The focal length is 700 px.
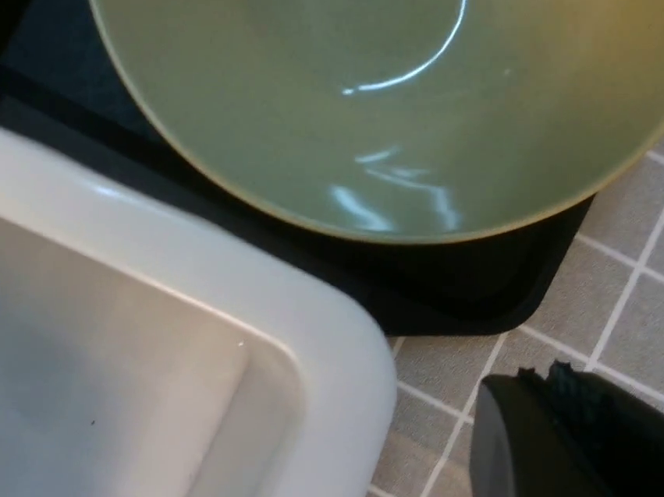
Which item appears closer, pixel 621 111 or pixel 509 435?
pixel 509 435

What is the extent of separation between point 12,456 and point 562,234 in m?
0.261

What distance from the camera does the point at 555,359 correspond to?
1.068ft

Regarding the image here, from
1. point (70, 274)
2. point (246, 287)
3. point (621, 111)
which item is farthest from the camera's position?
point (70, 274)

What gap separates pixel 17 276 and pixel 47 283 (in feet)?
0.044

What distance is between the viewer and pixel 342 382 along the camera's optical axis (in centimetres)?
17.2

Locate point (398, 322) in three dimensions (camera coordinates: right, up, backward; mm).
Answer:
(28, -32, -305)

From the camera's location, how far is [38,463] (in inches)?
11.92

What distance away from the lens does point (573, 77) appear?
0.283m

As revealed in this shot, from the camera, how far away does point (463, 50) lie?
0.317 meters

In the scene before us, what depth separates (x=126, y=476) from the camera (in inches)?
12.06

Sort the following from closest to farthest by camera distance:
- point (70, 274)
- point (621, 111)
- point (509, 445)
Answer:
point (509, 445)
point (621, 111)
point (70, 274)

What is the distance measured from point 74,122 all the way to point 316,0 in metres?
0.120

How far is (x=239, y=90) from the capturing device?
0.910ft

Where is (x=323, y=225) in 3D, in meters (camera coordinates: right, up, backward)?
(-0.003, 0.008, -0.236)

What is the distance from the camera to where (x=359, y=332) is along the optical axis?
174 millimetres

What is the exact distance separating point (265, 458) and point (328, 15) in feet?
0.686

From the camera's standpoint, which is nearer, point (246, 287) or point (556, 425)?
point (556, 425)

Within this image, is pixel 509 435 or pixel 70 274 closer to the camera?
pixel 509 435

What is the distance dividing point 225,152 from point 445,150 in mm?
94

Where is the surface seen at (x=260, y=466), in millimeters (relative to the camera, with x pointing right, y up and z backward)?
(-19, -58, -187)

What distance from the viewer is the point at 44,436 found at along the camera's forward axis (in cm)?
30.3

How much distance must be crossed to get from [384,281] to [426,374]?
1.87 inches
